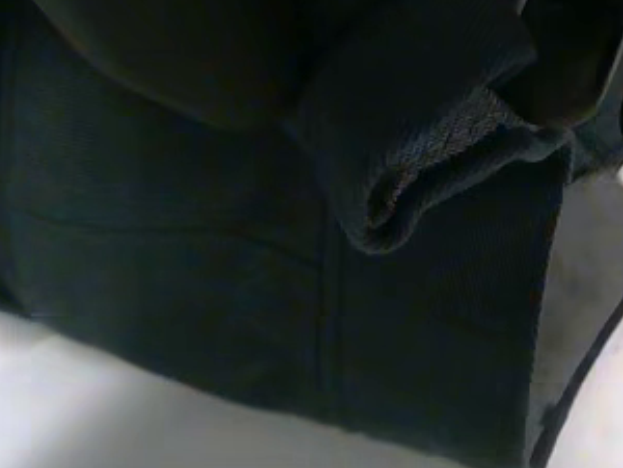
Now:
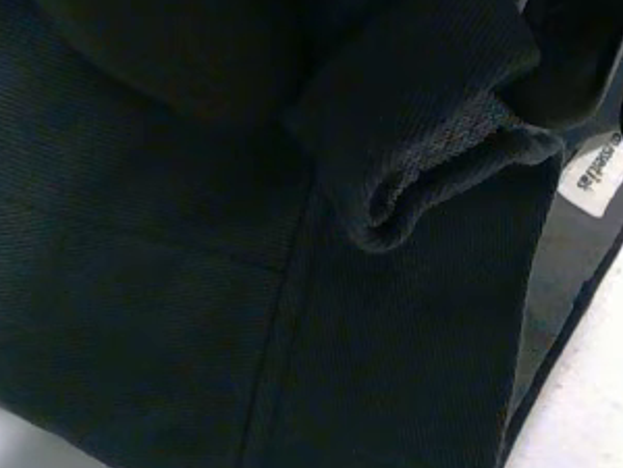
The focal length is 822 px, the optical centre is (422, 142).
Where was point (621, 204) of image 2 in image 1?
out of view
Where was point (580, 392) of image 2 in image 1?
out of view
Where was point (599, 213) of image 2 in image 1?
out of view
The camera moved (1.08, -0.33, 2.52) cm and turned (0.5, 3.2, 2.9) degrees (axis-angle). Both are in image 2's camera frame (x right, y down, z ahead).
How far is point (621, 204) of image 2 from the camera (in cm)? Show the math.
Match in image 1: out of view, so can't triangulate
Estimated depth ≈ 25.0 cm
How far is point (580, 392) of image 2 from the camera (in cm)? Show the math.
Match in image 1: out of view, so can't triangulate
Estimated depth ≈ 19.2 cm
